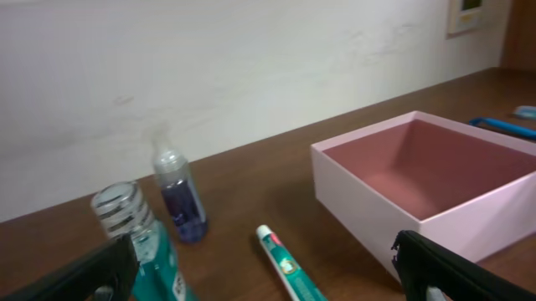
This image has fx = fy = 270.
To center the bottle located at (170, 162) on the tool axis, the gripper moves 13 cm to the left and 10 cm down.
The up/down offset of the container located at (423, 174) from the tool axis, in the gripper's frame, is 15 cm down.
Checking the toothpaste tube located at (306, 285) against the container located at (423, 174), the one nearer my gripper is the toothpaste tube.
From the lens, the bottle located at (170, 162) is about 35 cm away.
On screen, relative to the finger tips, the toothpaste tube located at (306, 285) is lower.
